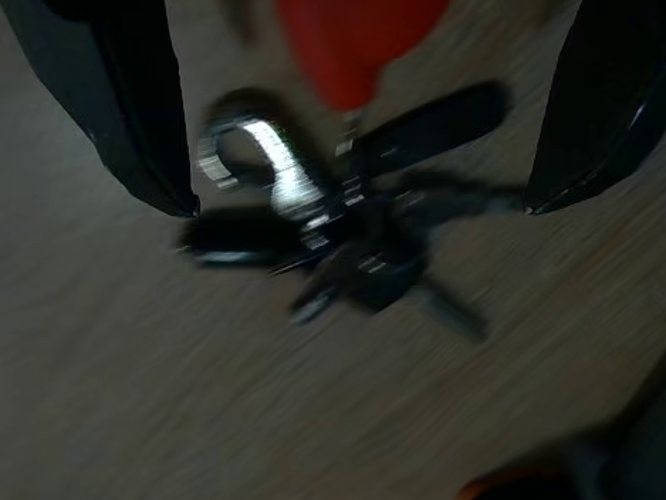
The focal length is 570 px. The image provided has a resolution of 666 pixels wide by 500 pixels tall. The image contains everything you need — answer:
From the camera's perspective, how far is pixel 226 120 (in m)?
0.14

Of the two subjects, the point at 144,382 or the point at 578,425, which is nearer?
the point at 144,382

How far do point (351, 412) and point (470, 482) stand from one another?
9.1cm

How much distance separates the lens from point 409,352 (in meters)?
0.21

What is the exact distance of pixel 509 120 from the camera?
0.16 metres

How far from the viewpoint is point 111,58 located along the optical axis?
2.58 inches

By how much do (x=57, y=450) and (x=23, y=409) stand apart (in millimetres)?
30

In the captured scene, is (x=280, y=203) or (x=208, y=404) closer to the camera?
(x=280, y=203)

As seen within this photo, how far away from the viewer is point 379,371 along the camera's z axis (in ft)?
0.71

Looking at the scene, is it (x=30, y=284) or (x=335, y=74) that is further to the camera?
(x=30, y=284)

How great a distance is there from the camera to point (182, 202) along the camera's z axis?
96 millimetres

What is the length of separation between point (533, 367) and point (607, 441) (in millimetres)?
77

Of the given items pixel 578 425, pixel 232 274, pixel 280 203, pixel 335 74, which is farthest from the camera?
pixel 578 425

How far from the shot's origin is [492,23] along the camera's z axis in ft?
0.46

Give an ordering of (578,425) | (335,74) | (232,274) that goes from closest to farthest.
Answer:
(335,74) < (232,274) < (578,425)

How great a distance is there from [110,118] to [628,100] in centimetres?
7.0

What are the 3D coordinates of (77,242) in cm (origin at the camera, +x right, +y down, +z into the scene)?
(-7.8, -0.2, 16.8)

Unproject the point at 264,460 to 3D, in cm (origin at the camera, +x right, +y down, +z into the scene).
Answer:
(-3.1, 9.6, 25.0)

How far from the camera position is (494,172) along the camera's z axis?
0.17 meters

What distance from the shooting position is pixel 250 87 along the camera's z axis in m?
0.14

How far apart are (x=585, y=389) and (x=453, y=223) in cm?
11.3

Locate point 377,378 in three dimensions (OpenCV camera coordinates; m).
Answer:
(0.017, 0.051, 0.220)

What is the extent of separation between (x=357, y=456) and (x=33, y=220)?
170 mm
